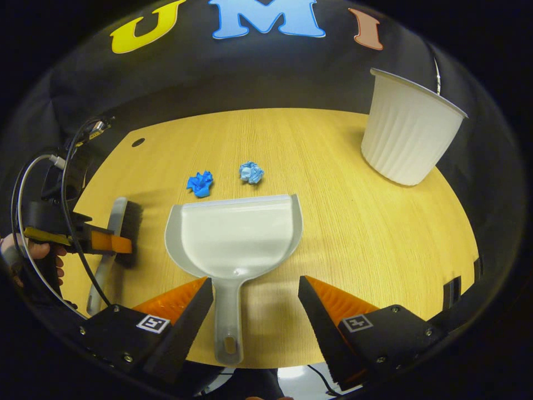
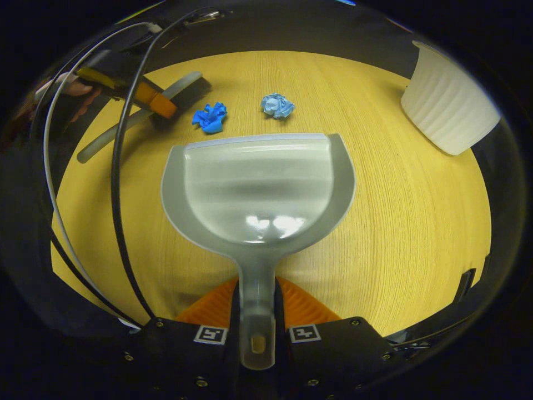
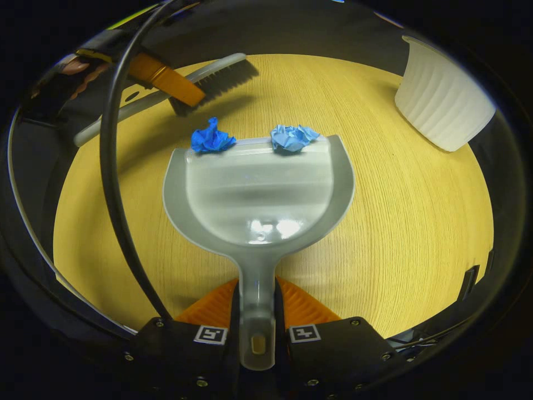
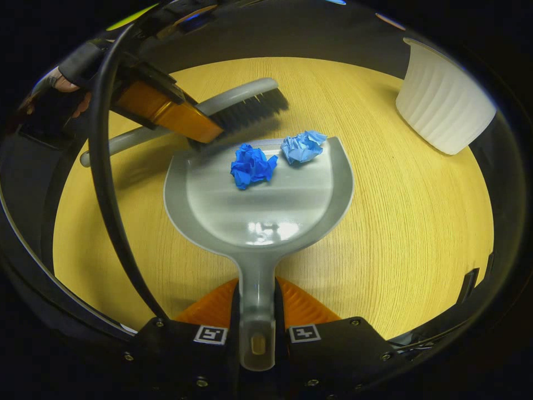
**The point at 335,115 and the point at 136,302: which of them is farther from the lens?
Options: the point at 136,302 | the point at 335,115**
the point at 335,115

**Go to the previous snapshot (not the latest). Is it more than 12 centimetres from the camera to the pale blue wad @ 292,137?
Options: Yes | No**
Yes

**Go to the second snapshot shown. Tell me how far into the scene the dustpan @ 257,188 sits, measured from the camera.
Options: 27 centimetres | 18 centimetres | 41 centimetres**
18 centimetres

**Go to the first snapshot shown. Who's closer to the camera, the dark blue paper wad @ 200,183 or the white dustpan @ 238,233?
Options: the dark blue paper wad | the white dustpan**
the white dustpan

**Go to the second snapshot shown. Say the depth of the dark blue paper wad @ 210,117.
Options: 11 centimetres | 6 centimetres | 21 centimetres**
21 centimetres

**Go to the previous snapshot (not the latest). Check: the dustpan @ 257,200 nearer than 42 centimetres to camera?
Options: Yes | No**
Yes

